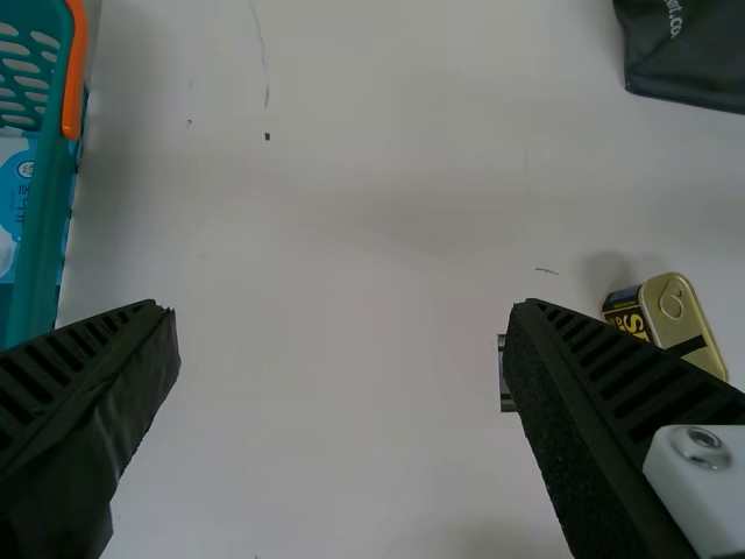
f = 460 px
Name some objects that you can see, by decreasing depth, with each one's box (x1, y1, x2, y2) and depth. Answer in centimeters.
black pouch: [613, 0, 745, 114]; 42.9 cm
blue and white package: [0, 129, 36, 284]; 39.0 cm
spam can: [602, 273, 729, 382]; 34.9 cm
teal plastic basket: [0, 0, 87, 348]; 33.2 cm

